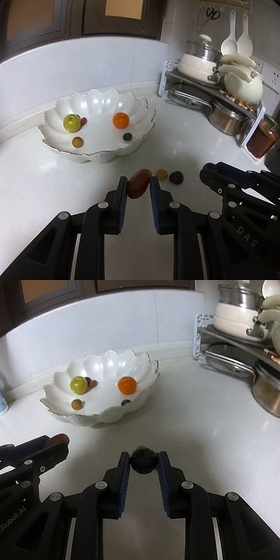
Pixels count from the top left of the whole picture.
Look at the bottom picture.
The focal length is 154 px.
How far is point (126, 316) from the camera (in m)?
0.398
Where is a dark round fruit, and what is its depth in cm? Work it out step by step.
Pixel: (143, 462)
Endpoints: (136, 472), (151, 449)
Size in pixels = √((151 - 136)² + (472 - 449)²) = 27 px
True size ≈ 2.2 cm
Depth = focal length × true size / size in pixels = 154 × 2.2 / 27 = 12.5 cm
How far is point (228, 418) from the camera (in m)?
0.293
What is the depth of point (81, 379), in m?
0.365
